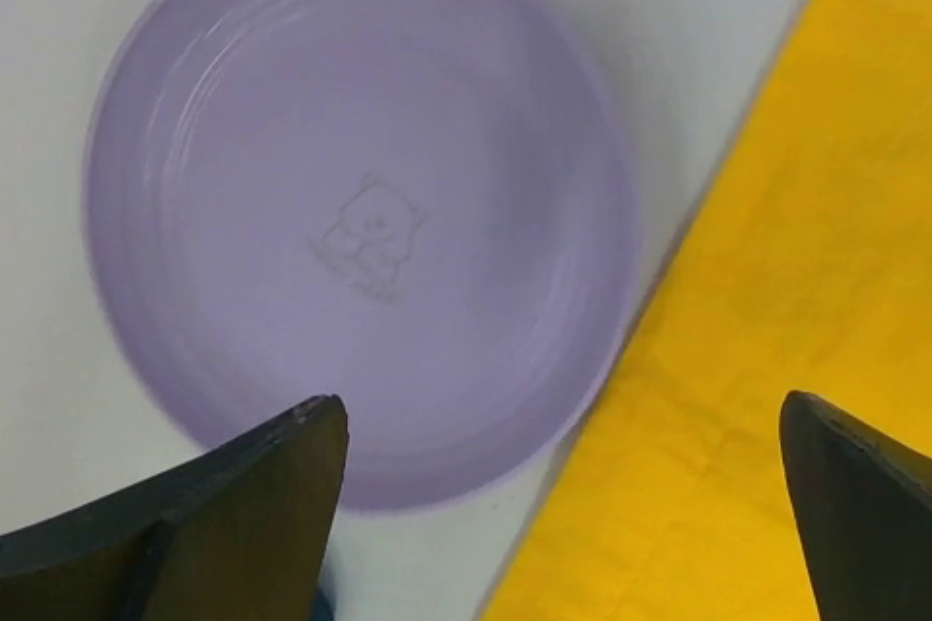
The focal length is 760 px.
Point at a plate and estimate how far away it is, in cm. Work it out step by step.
Pixel: (362, 189)
Edge pixels: (101, 97), (626, 319)
Apparent size = √((626 - 101)² + (319 - 97)²) = 570 px
True size ≈ 20.4 cm
Depth = focal length × true size / apparent size = 760 × 20.4 / 570 = 27.2 cm
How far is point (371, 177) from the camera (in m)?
0.274
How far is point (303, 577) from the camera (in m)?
0.125
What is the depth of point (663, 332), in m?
0.262
